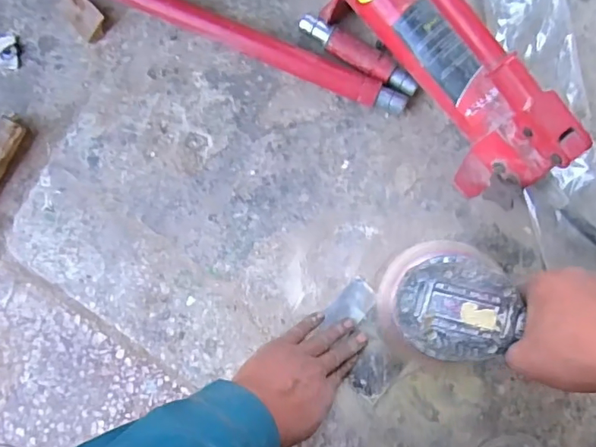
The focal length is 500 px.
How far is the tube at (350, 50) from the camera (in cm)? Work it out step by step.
Opposite edges: (299, 21), (417, 87)
Actual size ≈ 15.6 cm
Size in pixels = √((417 - 299)² + (87 - 21)²) = 135 px
Distance = focal length × actual size / size in pixels = 500 × 15.6 / 135 = 57.8 cm
